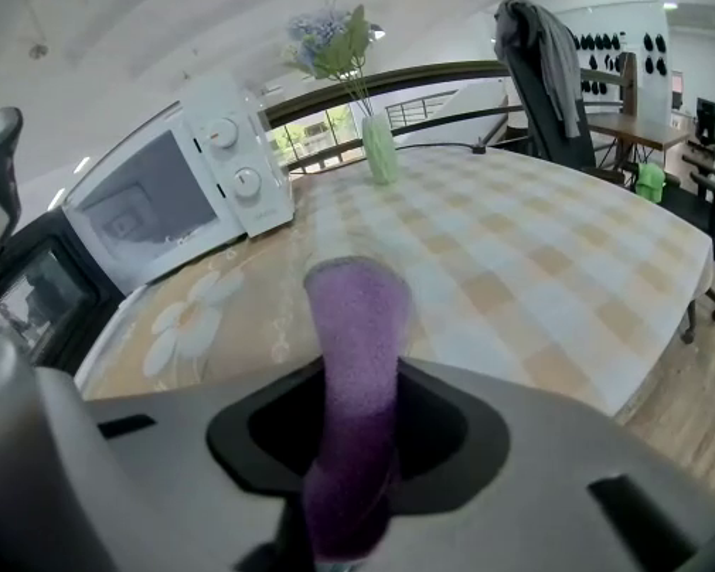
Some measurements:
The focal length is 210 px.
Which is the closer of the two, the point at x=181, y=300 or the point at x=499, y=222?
point at x=499, y=222
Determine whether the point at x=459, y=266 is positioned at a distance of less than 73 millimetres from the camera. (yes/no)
No.
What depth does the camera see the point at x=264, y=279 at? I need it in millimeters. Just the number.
237
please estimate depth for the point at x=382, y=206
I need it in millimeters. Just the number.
293
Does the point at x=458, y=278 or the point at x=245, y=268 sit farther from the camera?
point at x=245, y=268
